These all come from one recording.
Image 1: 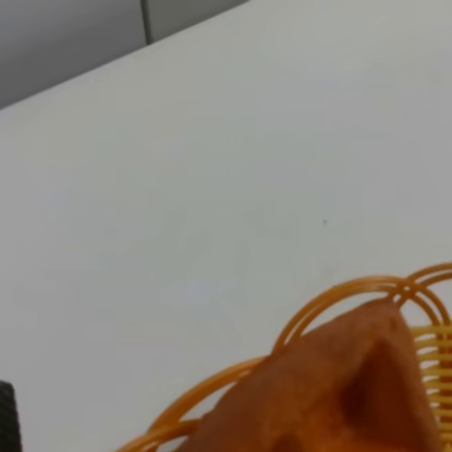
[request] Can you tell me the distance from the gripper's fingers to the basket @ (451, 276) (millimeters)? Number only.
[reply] 142
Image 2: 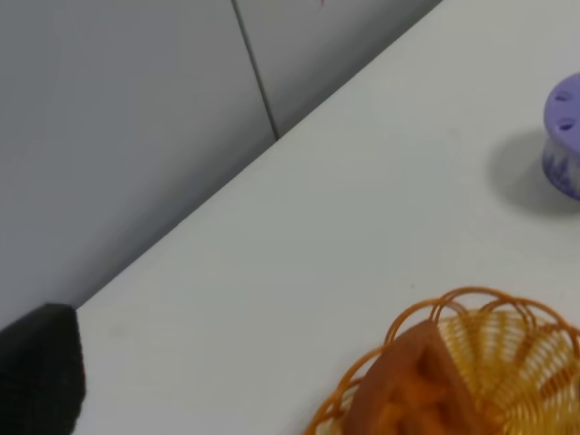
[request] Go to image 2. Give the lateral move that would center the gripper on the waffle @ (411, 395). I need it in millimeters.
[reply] right: 44
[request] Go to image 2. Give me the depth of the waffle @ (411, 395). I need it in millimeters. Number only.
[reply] 302
